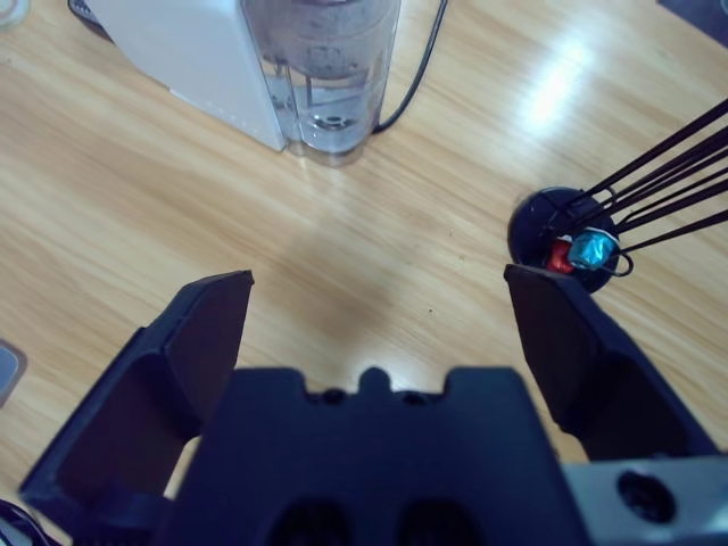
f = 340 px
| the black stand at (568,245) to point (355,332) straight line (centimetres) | 20 |
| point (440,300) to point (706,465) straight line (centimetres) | 27 |
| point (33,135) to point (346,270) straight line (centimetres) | 33 |
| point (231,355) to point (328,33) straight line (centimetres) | 18 |
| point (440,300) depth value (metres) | 0.32 |
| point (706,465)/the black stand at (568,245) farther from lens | black stand at (568,245) |
